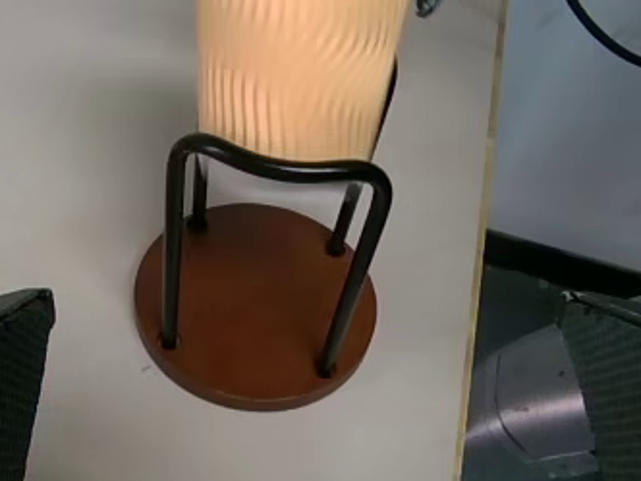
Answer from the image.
Query: What is the distance between the camera and point (334,217) in centimeters? No need to be exact. Just the number.
Result: 37
Query: In this picture, how far from the camera is point (215,350) in centimeters? No need to be exact. Just the number.
Result: 30
Query: How much farther away does point (209,157) sit than point (49,304) in centimeters? No need to be exact. Just the number.
Result: 14
